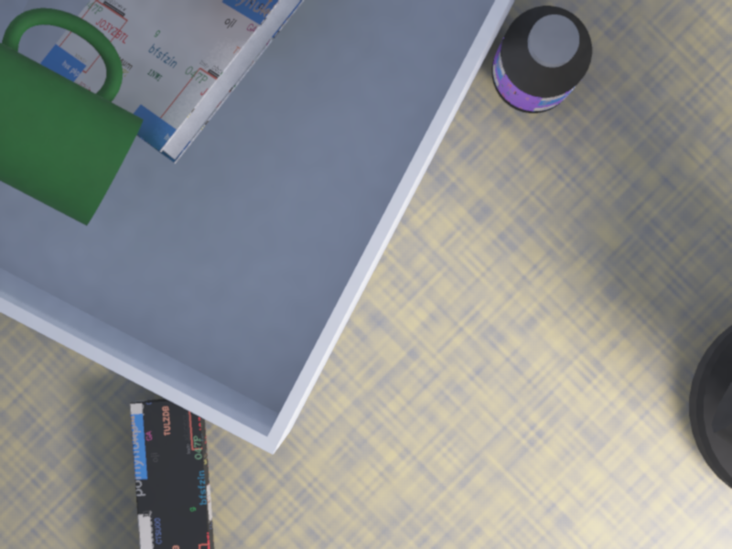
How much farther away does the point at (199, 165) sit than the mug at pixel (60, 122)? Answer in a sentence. That's about 0.7 ft.
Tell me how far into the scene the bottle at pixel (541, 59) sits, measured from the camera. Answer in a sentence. It's roughly 3.5 ft from the lens.
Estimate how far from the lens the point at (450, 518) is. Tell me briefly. 3.9 ft, roughly.
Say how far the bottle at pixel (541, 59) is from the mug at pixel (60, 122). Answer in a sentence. It comes to 0.9 ft.
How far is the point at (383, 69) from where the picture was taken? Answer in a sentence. It's roughly 4.0 ft from the lens.
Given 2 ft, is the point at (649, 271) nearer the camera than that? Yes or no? No
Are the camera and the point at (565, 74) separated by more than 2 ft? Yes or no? Yes
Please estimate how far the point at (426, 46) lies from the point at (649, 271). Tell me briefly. About 0.7 ft, straight-line.
